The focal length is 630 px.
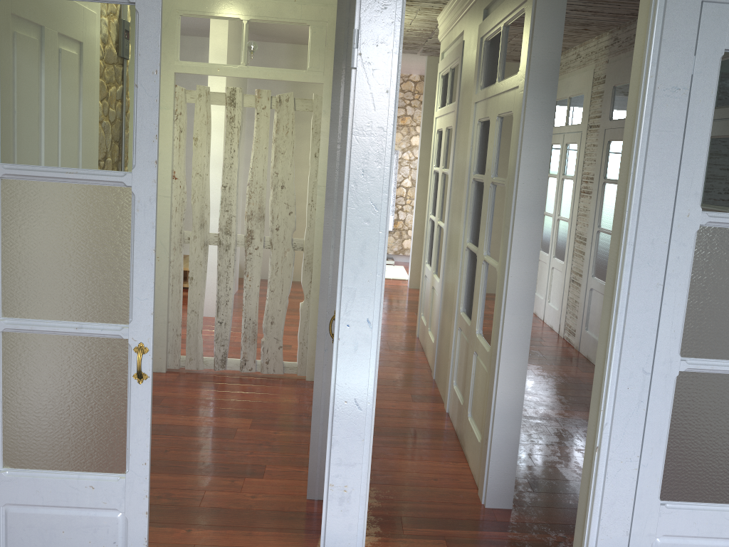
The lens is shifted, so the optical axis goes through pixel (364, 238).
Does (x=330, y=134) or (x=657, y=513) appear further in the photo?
(x=330, y=134)

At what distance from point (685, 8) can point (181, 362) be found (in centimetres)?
409

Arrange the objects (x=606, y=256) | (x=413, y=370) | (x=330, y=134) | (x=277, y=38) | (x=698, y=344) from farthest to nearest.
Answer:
(x=277, y=38) > (x=606, y=256) > (x=413, y=370) > (x=330, y=134) > (x=698, y=344)

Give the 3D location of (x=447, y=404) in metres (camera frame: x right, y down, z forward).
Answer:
(0.57, 1.14, 4.31)

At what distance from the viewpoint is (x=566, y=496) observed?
332 cm

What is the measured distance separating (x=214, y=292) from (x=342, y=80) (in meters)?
3.87

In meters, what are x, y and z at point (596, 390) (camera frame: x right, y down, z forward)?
(0.71, 0.47, 1.93)

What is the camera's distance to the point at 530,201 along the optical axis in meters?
2.96

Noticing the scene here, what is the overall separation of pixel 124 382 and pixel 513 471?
2.09 m

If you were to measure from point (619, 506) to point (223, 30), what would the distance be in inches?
209

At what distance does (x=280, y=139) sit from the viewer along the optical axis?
453cm

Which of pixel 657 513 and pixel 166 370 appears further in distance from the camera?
pixel 166 370

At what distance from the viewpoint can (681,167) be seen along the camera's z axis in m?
1.76

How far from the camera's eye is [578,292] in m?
6.09

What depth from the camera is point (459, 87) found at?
466 centimetres

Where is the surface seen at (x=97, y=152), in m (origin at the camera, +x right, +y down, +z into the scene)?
(-0.73, -0.23, 1.72)

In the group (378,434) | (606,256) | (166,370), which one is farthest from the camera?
(606,256)

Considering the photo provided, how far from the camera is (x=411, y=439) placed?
387 centimetres

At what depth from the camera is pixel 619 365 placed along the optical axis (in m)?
1.82

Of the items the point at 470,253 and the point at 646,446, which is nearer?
the point at 646,446

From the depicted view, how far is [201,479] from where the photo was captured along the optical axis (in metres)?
3.23

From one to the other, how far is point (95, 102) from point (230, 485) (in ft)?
7.24

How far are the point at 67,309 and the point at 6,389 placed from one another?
299 millimetres
